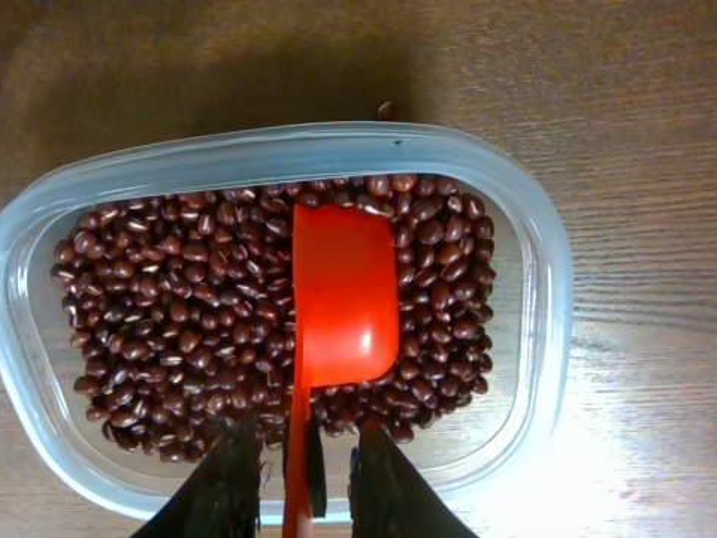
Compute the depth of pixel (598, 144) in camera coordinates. 7.3 in
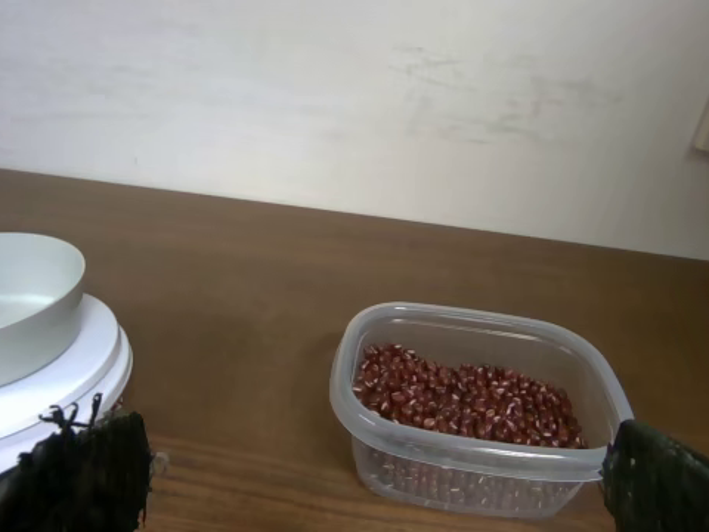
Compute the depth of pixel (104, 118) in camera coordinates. 24.5 in
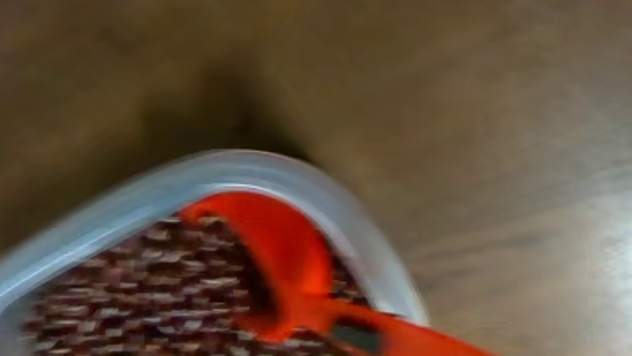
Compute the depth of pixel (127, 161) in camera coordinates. 9.3 in
